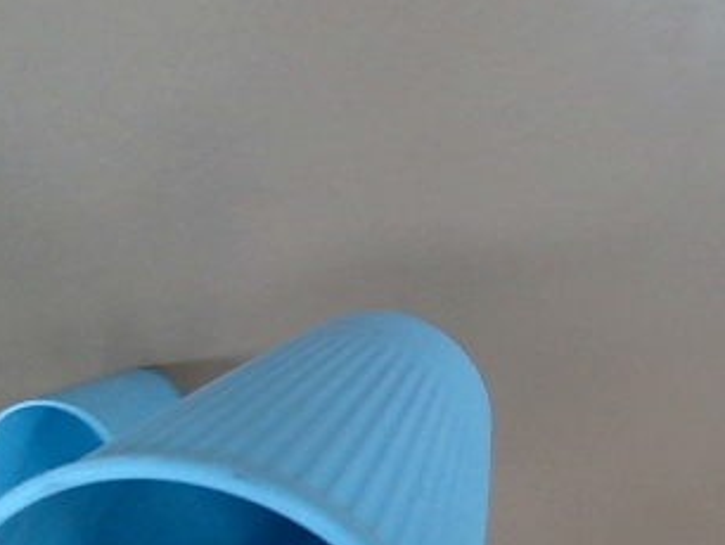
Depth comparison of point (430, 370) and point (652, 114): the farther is point (652, 114).
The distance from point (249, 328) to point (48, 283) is 5.2 inches.
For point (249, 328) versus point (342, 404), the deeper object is point (249, 328).
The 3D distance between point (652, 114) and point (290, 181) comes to 8.7 inches.
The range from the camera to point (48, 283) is 24.6 inches.
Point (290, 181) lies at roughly 22.6 inches from the camera.
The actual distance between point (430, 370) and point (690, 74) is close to 15.2 inches.
